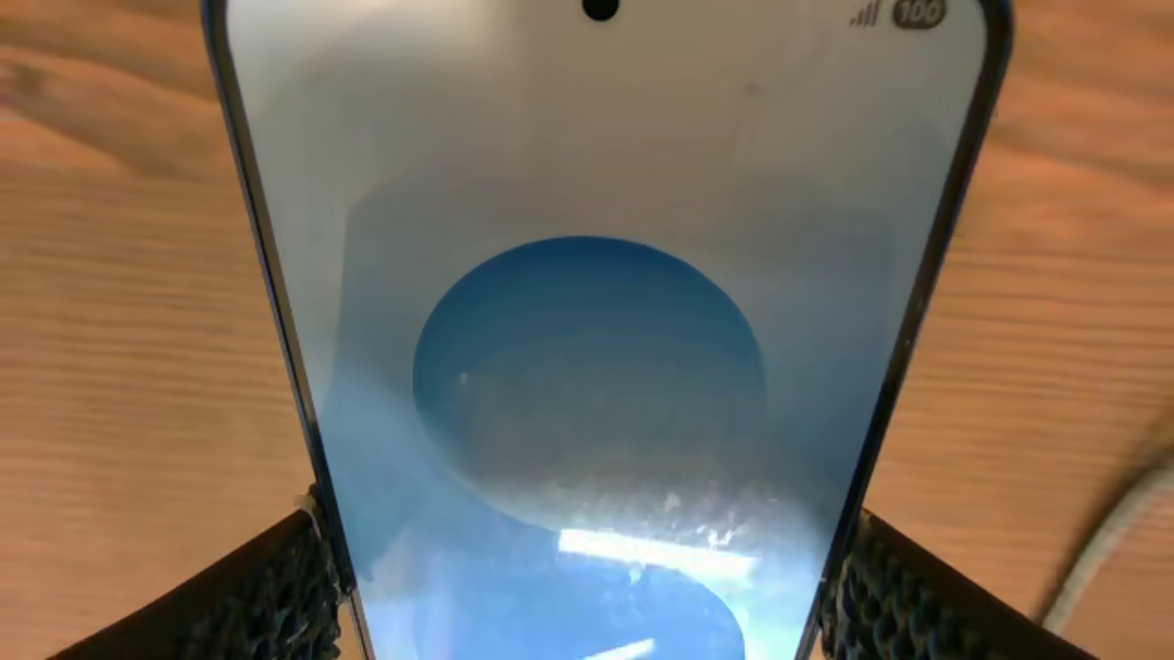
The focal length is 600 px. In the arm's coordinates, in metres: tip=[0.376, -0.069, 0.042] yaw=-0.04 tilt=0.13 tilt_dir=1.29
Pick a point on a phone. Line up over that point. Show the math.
Phone: pixel (606, 479)
Spot straight below the gripper: (586, 541)
Error right in the picture ≈ 0.003 m
Error up in the picture ≈ 0.017 m
Picture right, in the arm's axes = (cos(yaw), sin(yaw)) = (cos(-0.04), sin(-0.04)) = (0.999, -0.040)
Picture up, in the arm's axes = (-sin(yaw), cos(yaw)) = (0.040, 0.999)
Move = error right × picture right + error up × picture up = 0.003 × (0.999, -0.040) + 0.017 × (0.040, 0.999) = (0.004, 0.017) m
New position = tip + move = (0.376, -0.069) + (0.004, 0.017) = (0.380, -0.052) m
Distance to move = √(0.004² + 0.017²) = 0.017 m
Lined up to begin with (within 0.02 m)? 0.017 < 0.02, so yes
